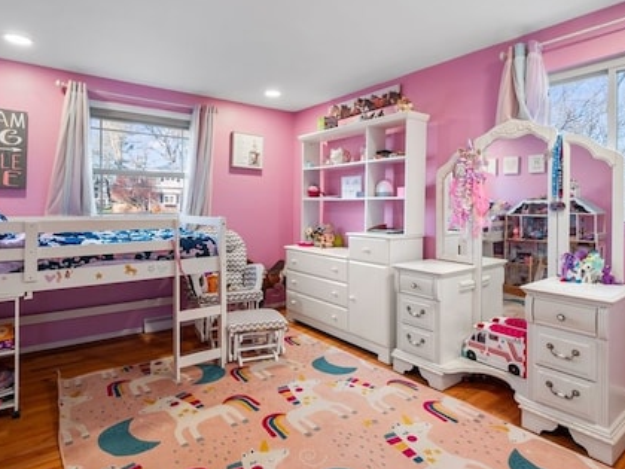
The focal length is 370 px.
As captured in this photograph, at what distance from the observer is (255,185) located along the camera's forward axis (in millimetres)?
4440

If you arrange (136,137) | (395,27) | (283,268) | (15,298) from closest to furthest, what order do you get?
(15,298)
(395,27)
(136,137)
(283,268)

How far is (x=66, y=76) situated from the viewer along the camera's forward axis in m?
3.15

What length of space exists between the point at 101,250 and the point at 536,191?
2.90 meters

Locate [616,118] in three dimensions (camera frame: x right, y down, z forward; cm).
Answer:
(184, -72, 235)

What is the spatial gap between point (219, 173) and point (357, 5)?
98.0 inches

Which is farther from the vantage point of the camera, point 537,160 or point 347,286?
point 347,286

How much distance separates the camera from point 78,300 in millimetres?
3296

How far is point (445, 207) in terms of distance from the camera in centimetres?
316

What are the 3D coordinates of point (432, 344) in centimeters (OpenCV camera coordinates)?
(83, 77, 279)

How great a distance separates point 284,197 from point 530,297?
306 centimetres

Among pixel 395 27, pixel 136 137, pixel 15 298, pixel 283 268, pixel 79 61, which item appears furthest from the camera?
pixel 283 268

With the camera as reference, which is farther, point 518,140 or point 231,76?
point 231,76

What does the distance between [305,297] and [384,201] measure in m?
1.25

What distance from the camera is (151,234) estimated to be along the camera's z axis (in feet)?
9.16

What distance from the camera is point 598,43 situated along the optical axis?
2.33 meters

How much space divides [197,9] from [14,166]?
6.96 feet

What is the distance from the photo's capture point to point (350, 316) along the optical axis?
342cm

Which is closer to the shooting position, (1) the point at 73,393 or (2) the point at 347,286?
(1) the point at 73,393

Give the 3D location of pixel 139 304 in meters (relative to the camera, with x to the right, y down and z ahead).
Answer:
(-1.69, 0.66, 3.57)

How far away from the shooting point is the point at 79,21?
2.27 m

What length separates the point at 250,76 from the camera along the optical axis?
337 centimetres

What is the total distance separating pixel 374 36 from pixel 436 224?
1577 millimetres
